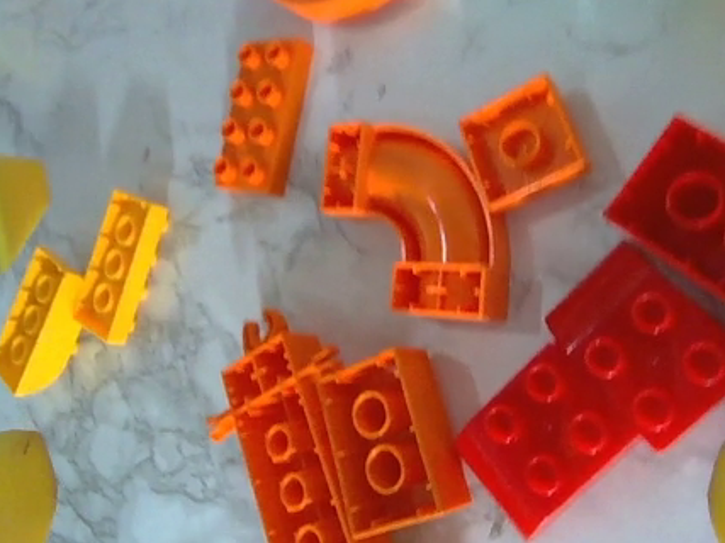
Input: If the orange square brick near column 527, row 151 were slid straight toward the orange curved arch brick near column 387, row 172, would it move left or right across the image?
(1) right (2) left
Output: (2) left
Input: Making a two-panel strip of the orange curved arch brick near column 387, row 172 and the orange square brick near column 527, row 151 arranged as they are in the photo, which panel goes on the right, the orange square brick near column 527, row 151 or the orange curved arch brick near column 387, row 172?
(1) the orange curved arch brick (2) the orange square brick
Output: (2) the orange square brick
